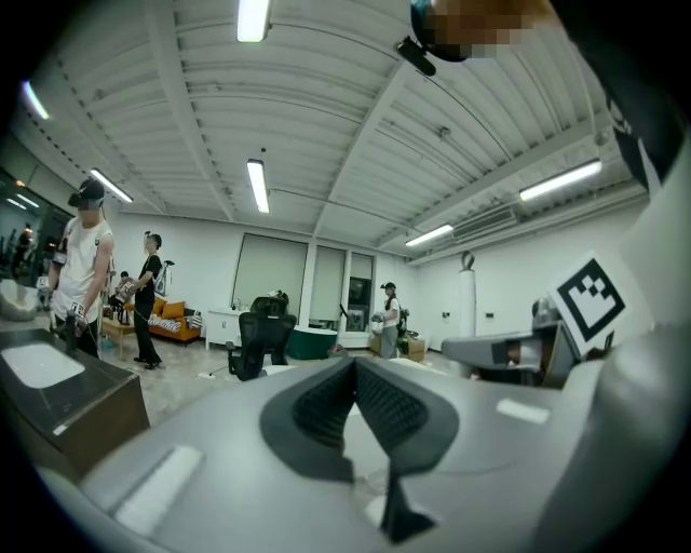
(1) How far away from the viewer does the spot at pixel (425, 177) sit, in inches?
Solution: 74.5 in.
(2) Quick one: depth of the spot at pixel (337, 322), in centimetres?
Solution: 387.8 cm.
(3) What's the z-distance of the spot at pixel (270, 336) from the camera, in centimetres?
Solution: 129.2 cm.
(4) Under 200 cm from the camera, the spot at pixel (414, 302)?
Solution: No.
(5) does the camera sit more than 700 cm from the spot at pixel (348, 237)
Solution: No.
